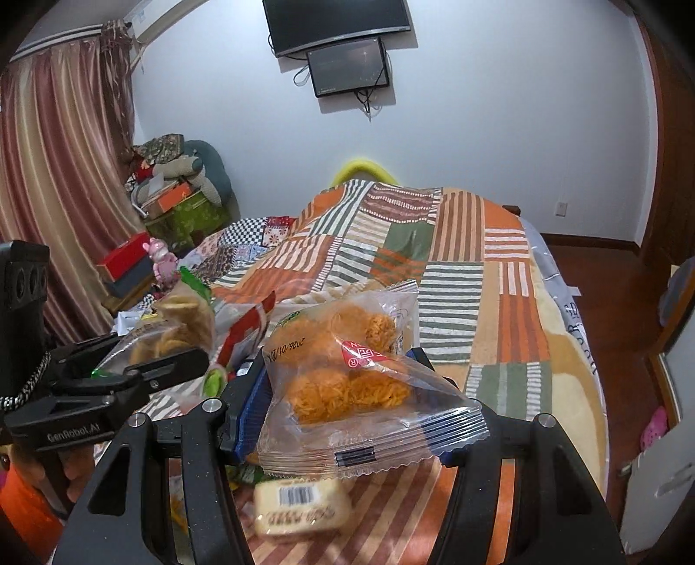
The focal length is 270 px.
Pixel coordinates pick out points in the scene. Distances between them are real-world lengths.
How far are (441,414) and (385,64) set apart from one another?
1459mm

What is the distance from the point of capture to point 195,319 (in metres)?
0.140

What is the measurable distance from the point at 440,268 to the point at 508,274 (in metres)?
0.144

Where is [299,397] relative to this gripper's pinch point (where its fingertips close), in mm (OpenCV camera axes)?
(-14, -1, -46)

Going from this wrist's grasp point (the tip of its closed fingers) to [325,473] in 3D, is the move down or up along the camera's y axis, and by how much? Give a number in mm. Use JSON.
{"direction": "down", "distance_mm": 17}

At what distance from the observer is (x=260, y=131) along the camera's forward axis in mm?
1399

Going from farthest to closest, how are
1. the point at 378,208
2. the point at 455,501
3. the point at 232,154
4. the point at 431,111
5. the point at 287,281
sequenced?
the point at 232,154, the point at 431,111, the point at 378,208, the point at 287,281, the point at 455,501

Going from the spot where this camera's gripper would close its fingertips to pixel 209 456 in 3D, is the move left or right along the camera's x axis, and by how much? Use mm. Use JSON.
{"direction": "left", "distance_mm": 35}

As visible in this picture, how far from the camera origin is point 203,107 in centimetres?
133.0

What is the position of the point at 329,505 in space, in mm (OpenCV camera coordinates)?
(-8, 157, 148)

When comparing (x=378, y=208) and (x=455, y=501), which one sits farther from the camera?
(x=378, y=208)

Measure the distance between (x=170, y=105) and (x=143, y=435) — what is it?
2227 mm

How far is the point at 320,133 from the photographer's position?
1352 mm

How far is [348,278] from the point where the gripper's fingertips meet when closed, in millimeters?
420

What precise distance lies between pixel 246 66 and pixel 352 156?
2.955ft

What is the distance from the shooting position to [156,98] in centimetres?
128.9

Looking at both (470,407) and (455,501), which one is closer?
(455,501)

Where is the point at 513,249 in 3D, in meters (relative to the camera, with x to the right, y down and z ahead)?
(0.368, -0.084, 0.480)

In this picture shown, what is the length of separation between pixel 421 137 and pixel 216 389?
1.464 metres

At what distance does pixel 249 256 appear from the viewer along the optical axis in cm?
103.1

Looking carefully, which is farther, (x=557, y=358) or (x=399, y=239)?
(x=399, y=239)

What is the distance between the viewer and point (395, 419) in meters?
0.069

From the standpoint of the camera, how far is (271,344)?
106mm

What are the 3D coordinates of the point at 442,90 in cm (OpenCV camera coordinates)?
(52.9, -102.0, 103.2)

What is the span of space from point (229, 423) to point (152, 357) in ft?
0.320

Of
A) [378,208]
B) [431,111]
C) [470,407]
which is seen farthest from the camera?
[431,111]

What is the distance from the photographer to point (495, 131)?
3.565 ft
